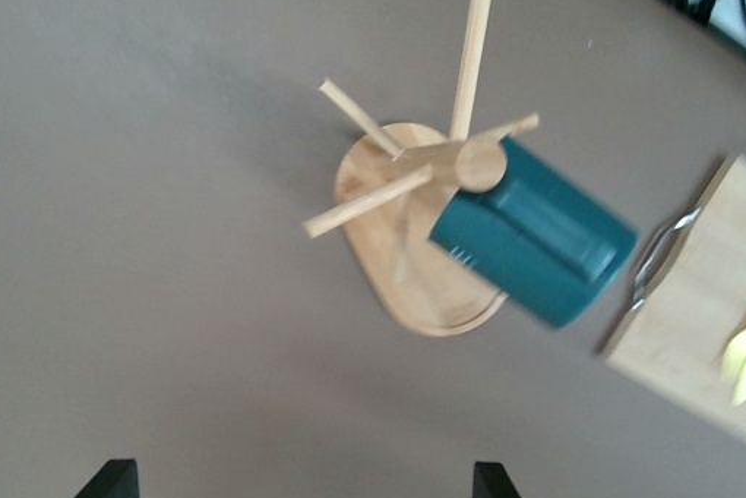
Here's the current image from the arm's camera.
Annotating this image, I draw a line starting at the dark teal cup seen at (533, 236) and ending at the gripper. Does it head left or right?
left
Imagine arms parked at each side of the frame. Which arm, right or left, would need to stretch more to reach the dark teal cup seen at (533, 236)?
left
